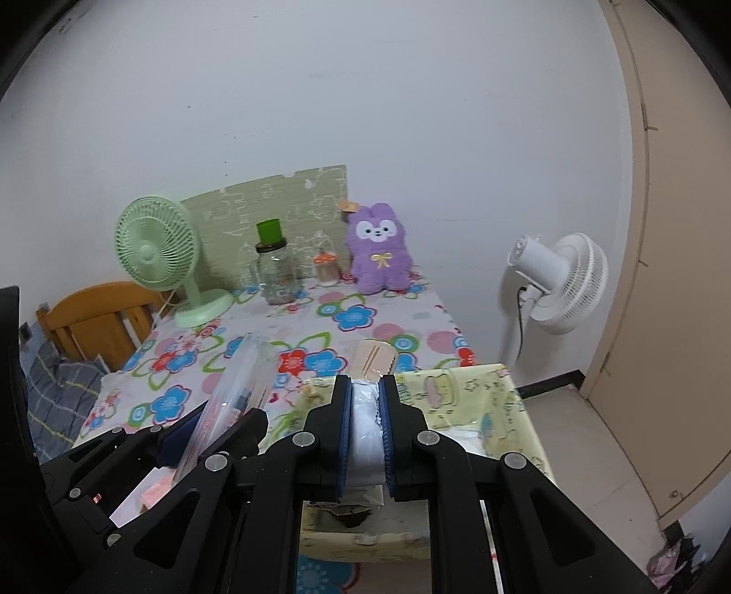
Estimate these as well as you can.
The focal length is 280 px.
Query: If a spotlight crossed the photo starting at the left edge, would it light the green fan before or after lighting the centre? Return JSON.
Result: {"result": "before"}
Query: If the purple plush rabbit tows the green fan behind it, which way is the pair heading in the image, left or right? Return JSON.
Result: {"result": "right"}
